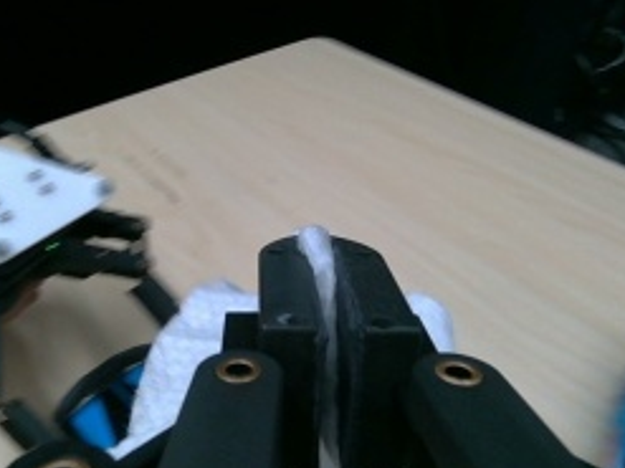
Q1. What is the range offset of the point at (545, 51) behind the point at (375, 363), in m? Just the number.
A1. 1.401

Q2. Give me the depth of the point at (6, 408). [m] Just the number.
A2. 0.239

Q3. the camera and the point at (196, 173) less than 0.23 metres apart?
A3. No.

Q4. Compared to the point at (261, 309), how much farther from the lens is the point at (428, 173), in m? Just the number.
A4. 0.419

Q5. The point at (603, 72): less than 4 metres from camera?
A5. Yes.

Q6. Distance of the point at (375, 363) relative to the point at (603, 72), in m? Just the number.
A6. 1.859

